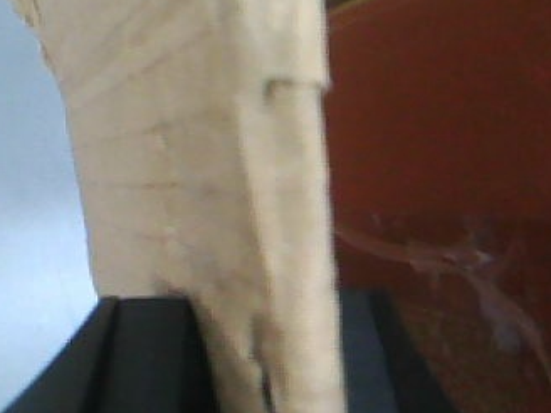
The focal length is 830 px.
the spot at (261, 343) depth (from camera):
8.6 cm.
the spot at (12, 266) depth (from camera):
106.3 cm.
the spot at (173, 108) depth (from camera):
10.8 cm.
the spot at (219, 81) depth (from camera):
8.9 cm.
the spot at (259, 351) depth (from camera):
8.7 cm.
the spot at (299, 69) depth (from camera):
8.0 cm.
